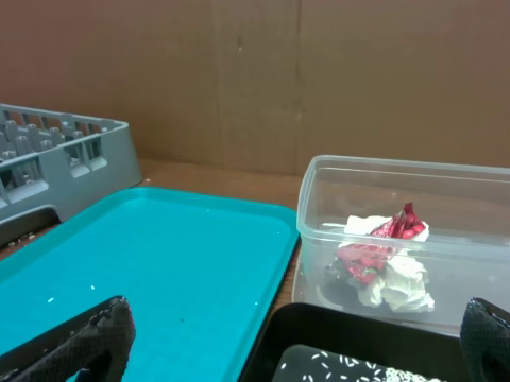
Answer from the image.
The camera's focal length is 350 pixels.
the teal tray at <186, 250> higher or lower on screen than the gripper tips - higher
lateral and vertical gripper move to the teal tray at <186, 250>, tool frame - 13.5 cm left, 17.2 cm down
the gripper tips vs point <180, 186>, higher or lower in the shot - lower
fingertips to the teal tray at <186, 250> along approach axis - 27.8 cm
